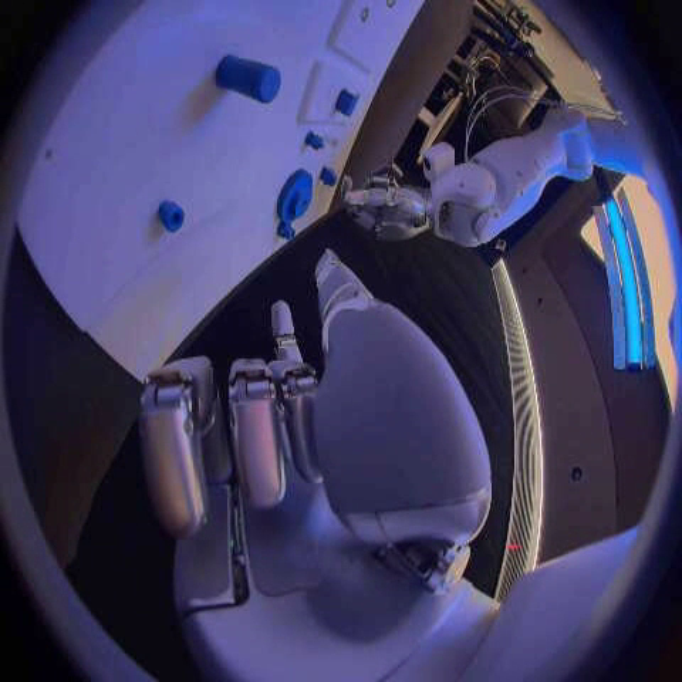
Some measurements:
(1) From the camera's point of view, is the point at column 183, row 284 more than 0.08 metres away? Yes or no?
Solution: Yes.
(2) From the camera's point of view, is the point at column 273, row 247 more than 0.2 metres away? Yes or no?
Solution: Yes.
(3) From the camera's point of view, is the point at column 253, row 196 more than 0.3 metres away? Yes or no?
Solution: No.
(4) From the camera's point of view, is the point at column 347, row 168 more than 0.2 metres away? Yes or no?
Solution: Yes.
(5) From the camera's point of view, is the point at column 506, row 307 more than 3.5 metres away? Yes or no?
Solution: No.
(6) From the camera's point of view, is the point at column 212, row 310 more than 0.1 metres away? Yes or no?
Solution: Yes.
